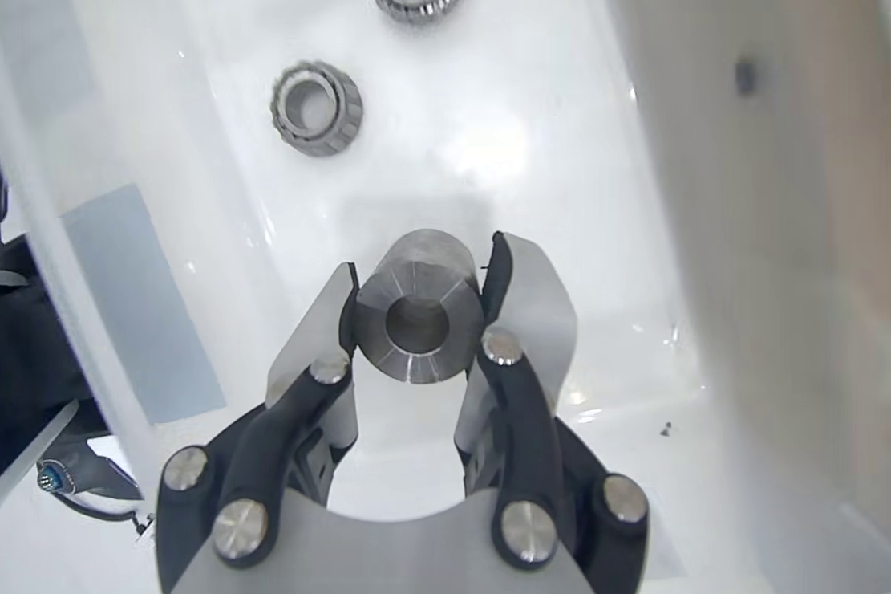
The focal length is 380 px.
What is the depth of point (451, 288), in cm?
10.7
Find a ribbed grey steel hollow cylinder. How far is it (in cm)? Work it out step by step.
Position in the image: (419, 309)
Edge pixels: (356, 317), (478, 297)
Span in pixels = √((478 - 356)² + (317 - 297)²) = 124 px
Physical span ≈ 3.6 cm
Depth = focal length × physical span / span in pixels = 380 × 3.6 / 124 = 11.0 cm
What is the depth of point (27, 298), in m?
0.459
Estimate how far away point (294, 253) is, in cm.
18.4
